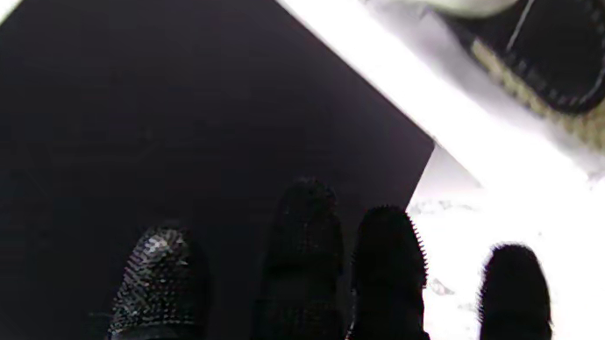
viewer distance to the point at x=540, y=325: 0.106 m
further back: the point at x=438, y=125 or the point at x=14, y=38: The point at x=438, y=125
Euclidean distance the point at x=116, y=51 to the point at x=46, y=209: 0.051 m
